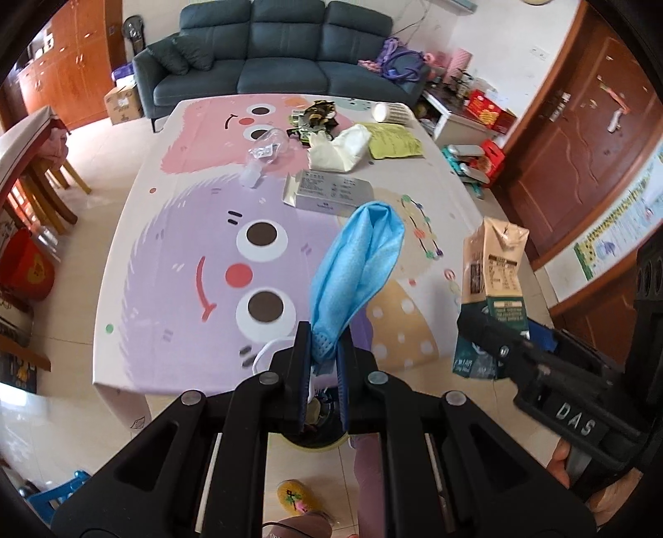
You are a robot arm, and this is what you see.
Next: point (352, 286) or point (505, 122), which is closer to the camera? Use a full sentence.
Weighing point (352, 286) against point (505, 122) for camera distance, the nearer is point (352, 286).
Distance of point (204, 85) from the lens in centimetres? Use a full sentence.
From the look of it, point (204, 85) is 128cm from the camera.
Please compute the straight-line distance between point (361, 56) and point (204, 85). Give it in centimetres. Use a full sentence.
In the real scene, point (361, 56) and point (204, 85) are separated by 134cm, point to point.
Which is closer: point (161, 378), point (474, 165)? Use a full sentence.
Between point (161, 378) and point (474, 165), the one closer to the camera is point (161, 378).
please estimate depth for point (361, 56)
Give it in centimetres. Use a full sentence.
From the viewpoint of this photo, point (361, 56) is 169cm away.
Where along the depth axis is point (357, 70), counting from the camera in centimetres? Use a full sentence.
Point (357, 70) sits 161cm from the camera.
